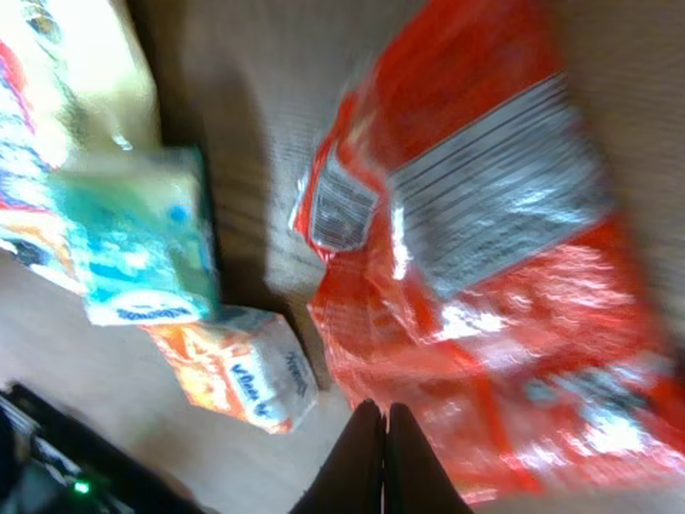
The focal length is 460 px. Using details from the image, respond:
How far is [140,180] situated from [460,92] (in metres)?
0.124

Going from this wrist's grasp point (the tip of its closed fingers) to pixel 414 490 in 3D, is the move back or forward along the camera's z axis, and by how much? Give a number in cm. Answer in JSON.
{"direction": "back", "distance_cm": 3.5}

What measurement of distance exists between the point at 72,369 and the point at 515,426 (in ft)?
1.404

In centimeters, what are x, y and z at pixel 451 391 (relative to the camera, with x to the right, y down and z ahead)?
(3.0, 3.6, 12.3)

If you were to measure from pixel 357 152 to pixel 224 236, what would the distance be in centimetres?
11.8

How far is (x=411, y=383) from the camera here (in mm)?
126

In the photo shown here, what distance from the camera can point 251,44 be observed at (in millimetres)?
155

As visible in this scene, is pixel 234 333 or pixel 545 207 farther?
pixel 234 333

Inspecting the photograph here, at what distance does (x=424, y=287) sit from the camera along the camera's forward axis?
109 mm

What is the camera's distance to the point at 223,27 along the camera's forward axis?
0.521ft

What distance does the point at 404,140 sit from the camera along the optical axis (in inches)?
4.01

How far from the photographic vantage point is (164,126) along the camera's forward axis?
201mm

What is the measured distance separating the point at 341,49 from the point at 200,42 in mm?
61

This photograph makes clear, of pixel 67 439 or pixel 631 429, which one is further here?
pixel 67 439

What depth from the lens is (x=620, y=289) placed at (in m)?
0.096

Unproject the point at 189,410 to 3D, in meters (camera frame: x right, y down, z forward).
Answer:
(-0.104, 0.105, 0.327)

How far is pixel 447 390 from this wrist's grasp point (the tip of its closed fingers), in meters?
0.036

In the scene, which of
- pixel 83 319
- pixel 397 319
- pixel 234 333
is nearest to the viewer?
pixel 397 319

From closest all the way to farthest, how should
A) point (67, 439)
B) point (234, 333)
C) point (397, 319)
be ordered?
point (397, 319)
point (234, 333)
point (67, 439)

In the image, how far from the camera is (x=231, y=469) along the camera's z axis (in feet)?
1.090

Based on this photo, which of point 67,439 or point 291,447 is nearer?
point 291,447

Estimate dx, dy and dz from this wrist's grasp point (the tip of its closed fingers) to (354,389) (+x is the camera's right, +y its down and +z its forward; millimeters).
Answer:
(-4, 4, 42)

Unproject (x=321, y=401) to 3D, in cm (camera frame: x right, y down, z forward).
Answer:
(-1.0, 7.1, 22.9)

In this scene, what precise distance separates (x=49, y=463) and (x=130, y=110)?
0.493 meters

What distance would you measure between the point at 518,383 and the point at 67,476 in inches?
20.98

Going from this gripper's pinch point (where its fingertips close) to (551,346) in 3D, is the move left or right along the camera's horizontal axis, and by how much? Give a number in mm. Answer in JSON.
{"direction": "right", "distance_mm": 42}

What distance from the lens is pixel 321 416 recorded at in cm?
23.5
